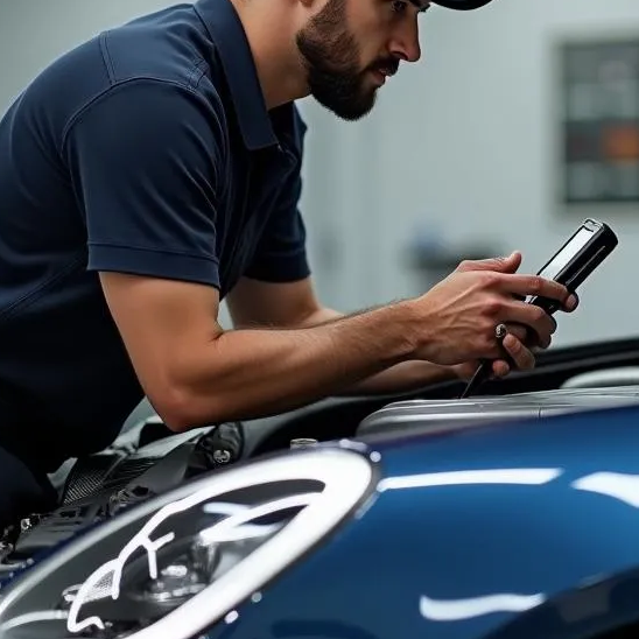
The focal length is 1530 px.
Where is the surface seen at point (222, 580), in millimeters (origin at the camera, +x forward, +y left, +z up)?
(1113, 70, -189)

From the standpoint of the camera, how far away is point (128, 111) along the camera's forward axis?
157 centimetres

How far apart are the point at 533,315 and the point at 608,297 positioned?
20.6ft

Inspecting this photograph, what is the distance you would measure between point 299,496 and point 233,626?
11cm

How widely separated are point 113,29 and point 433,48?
6.63 m

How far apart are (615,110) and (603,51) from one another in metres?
0.31

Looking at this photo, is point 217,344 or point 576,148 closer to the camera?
point 217,344

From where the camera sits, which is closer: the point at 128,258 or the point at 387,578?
the point at 387,578

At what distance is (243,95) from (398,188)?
6635 mm

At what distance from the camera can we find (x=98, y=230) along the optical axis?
60.9 inches

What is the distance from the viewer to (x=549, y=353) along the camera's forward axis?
6.96ft

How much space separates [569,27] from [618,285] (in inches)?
53.1

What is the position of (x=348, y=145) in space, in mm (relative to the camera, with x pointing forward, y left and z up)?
(8378, -157, 955)

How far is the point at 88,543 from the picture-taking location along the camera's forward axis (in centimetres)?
123

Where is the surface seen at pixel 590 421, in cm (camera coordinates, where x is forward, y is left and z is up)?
(115, -21, -8)

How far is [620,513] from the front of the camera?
1.07 m

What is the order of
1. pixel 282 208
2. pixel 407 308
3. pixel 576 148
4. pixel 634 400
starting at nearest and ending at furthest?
pixel 634 400, pixel 407 308, pixel 282 208, pixel 576 148

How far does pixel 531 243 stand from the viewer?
808cm

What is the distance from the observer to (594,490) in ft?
3.57

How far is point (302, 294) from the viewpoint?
218cm

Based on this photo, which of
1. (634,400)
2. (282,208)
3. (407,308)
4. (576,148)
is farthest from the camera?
(576,148)

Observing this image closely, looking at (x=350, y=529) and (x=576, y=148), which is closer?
(x=350, y=529)

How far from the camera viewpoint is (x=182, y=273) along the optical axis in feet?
5.08
